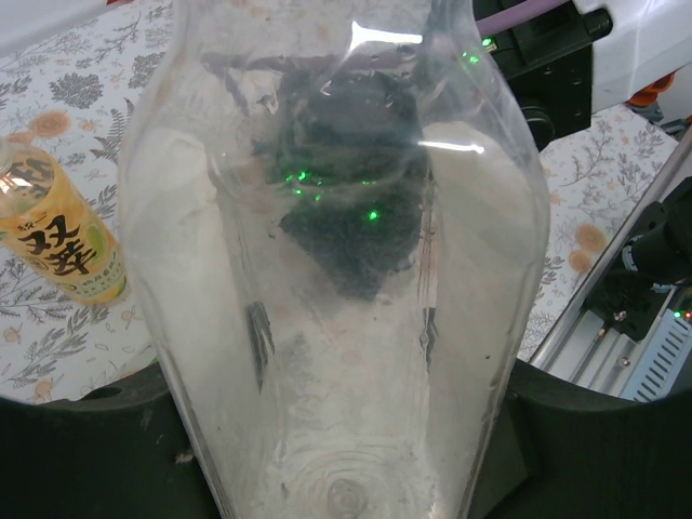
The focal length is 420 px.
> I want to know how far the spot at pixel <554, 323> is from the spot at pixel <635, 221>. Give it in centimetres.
20.4 cm
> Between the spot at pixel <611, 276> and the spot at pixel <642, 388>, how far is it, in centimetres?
12.5 cm
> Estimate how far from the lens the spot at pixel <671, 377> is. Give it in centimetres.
45.1 cm
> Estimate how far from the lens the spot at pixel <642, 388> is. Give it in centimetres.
44.2 cm
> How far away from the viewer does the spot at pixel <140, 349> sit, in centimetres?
39.6 cm
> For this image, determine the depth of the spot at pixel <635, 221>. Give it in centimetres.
53.9 cm
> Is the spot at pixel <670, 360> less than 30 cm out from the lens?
no
